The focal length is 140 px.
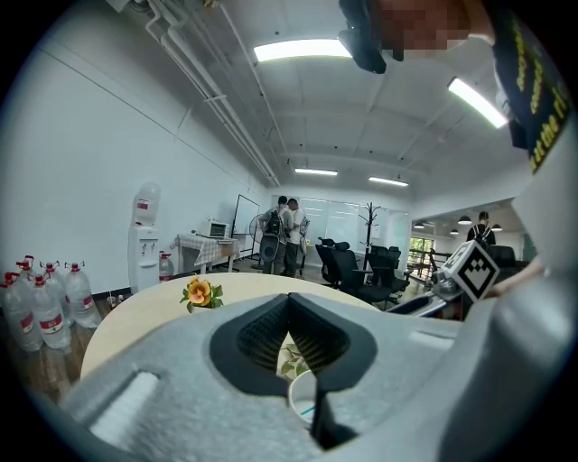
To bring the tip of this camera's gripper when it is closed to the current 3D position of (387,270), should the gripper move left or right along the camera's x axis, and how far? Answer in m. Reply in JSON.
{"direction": "right", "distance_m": 1.386}

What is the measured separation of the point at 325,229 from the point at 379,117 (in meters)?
3.60

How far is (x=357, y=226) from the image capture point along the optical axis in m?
4.50

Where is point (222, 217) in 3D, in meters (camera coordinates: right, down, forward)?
(-1.469, -0.237, 2.825)

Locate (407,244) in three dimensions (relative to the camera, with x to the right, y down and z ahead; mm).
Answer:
(4363, 605, 4075)

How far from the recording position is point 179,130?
1375 millimetres

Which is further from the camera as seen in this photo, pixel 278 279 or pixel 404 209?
pixel 404 209

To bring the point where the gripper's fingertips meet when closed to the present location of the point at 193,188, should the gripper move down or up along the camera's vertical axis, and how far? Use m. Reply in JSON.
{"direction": "up", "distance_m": 0.724}

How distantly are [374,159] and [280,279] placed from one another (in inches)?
173.24

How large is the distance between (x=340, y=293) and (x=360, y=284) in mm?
1281

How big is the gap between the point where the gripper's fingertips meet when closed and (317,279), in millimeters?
3348

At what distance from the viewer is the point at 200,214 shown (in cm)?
217.7

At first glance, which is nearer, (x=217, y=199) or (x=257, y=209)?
(x=217, y=199)

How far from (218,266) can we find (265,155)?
11.323 ft

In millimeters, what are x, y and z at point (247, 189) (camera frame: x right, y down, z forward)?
(-1191, -1119, 3754)

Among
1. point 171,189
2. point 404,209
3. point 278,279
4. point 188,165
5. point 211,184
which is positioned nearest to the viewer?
point 278,279

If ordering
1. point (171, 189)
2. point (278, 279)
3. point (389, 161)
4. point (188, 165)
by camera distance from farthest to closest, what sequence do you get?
point (389, 161)
point (188, 165)
point (171, 189)
point (278, 279)

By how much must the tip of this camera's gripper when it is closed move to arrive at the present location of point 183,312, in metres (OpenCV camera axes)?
(-0.331, 0.205, 0.206)

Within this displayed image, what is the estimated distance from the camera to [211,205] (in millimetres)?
2442

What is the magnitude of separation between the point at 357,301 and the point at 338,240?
4.17 metres

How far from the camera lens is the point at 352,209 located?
14.967 feet

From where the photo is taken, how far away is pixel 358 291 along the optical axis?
55.70 inches

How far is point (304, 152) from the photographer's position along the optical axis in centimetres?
381.2

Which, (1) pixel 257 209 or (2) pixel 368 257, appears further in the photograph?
(1) pixel 257 209

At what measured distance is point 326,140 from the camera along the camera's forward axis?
3.39 meters

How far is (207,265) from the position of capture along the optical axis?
2531mm

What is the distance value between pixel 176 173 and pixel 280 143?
3.08m
